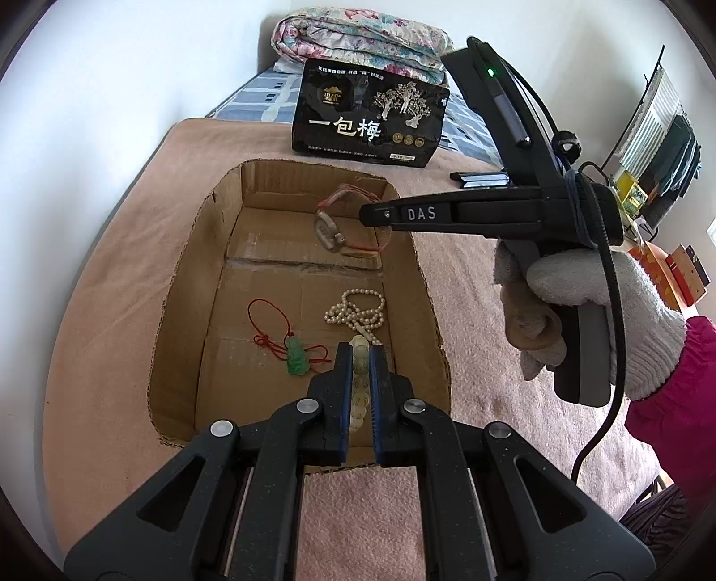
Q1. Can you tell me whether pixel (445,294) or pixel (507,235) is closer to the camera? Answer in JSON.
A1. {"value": "pixel (507,235)"}

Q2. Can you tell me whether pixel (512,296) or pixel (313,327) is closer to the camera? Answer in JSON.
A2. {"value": "pixel (512,296)"}

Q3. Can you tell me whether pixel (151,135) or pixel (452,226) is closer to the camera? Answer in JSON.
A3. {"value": "pixel (452,226)"}

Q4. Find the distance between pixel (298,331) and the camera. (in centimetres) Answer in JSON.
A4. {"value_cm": 21.7}

